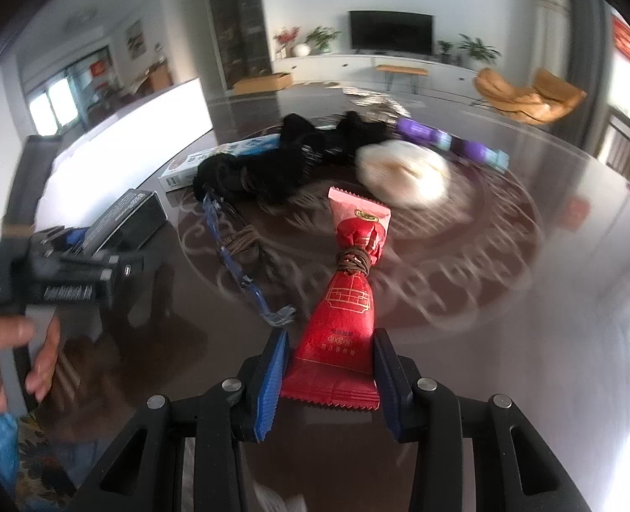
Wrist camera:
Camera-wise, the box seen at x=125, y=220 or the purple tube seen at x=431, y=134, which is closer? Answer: The box, I think.
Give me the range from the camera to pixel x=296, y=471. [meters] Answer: 0.083 meters or so.
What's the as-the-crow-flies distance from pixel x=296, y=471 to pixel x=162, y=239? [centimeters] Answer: approx 20.0 centimeters
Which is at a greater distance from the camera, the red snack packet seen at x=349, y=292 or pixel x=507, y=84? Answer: Pixel x=507, y=84 is further away.
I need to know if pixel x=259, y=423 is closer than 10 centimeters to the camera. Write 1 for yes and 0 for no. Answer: 1
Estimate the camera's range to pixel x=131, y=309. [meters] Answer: 0.151 meters or so.
